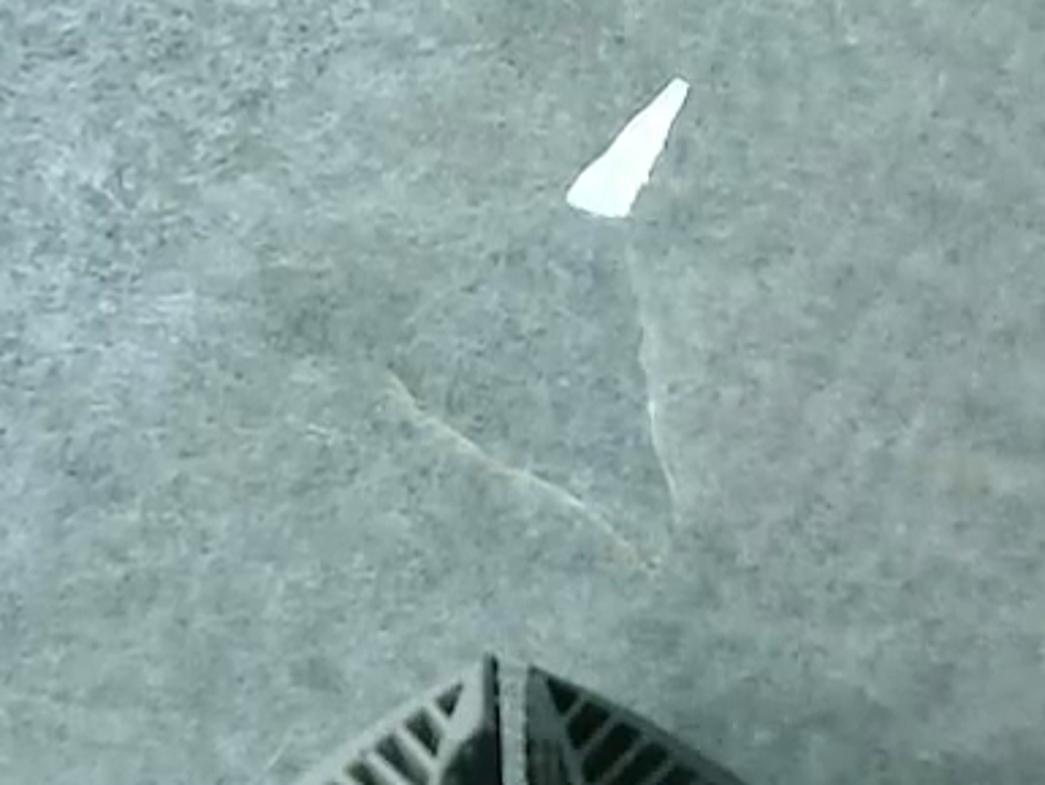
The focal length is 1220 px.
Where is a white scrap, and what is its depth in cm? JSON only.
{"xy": [631, 145], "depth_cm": 17.8}
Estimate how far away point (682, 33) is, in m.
0.183
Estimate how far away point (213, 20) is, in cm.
18.7
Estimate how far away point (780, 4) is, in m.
0.184
